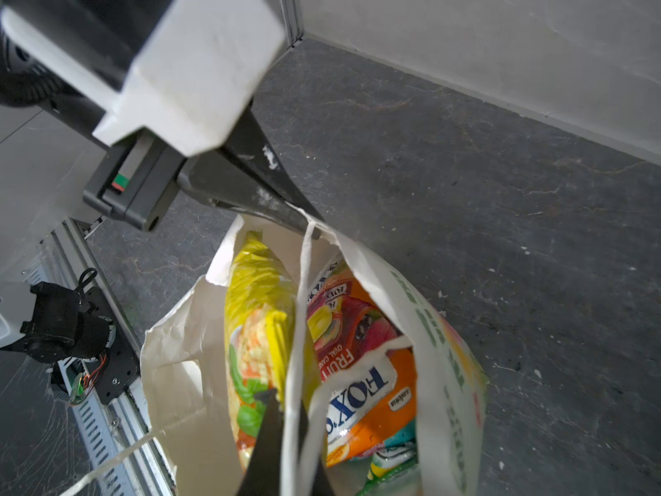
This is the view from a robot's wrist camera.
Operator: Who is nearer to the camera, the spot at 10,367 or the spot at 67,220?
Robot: spot at 10,367
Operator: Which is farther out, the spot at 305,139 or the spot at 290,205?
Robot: spot at 305,139
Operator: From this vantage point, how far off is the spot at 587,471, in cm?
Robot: 32.5
